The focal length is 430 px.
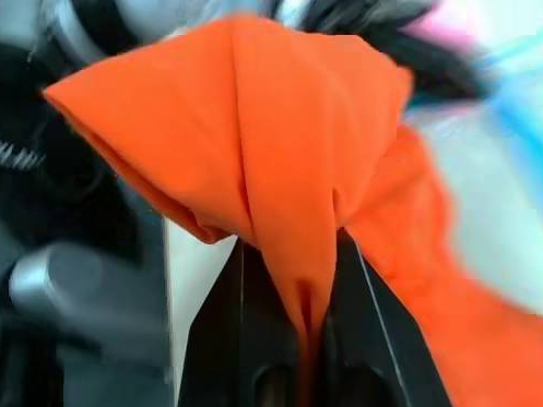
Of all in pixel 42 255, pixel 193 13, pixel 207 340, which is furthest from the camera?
pixel 42 255

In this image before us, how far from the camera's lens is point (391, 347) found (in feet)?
0.20

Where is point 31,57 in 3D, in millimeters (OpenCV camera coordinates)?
(-171, -104, 294)

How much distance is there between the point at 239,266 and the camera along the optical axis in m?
0.07

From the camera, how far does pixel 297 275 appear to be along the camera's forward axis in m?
0.06

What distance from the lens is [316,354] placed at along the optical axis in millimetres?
64

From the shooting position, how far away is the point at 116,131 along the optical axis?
0.07 m

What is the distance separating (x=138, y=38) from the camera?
0.28 meters

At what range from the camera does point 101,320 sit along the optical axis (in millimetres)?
438

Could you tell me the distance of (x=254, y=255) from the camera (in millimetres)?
67

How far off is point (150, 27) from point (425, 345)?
0.27 m

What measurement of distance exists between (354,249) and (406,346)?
16mm

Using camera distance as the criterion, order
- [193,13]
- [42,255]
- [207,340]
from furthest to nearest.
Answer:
[42,255] > [193,13] > [207,340]

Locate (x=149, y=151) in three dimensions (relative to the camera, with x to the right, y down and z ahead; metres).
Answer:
(-0.020, -0.009, 0.070)

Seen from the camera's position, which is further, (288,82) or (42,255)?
(42,255)

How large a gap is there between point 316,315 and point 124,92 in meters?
0.05

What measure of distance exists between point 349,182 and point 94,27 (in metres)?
0.28

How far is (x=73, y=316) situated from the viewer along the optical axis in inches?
16.13

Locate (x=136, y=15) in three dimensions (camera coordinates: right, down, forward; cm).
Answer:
(-8.8, -12.2, 27.2)

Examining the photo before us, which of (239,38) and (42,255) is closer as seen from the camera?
(239,38)
